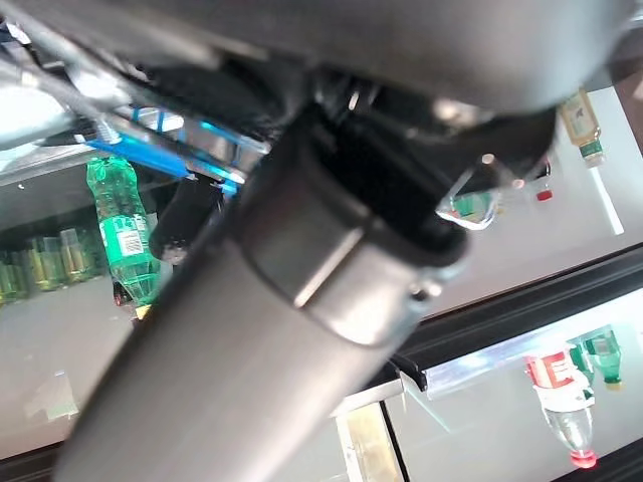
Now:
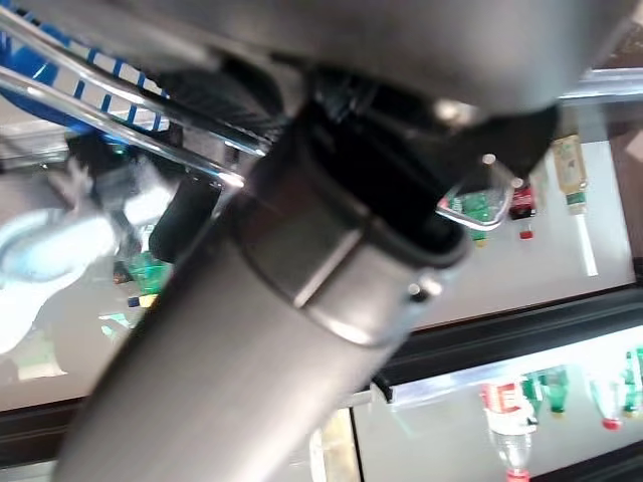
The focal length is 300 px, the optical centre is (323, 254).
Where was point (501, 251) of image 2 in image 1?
[520, 217]
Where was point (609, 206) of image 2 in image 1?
[627, 154]
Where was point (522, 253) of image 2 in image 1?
[542, 216]
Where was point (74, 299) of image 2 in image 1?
[79, 328]
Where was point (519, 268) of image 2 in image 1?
[543, 233]
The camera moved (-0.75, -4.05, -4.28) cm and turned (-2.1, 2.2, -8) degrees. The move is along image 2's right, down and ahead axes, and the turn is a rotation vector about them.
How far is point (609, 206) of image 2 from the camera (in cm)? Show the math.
Same point in image 1: (627, 154)
Lens distortion: too large to triangulate
Estimated depth ≈ 77.9 cm
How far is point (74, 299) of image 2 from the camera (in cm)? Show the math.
Same point in image 1: (79, 328)
Lens distortion: small
Without the rotation = (79, 328) rotated by (2.1, -2.2, 8) degrees = (53, 282)
Parallax in x = 53 - 74 = -21 px
Pixels from centre = 53 - 323 = -270 px
Depth = (focal length · move right - pixels from centre · move ahead) / parallax = (300 · (-0.75) - (-270) · (-4.28)) / (-21) = (-225 - 1155.6) / (-21) = -1380.6 / (-21) = 65.7 cm
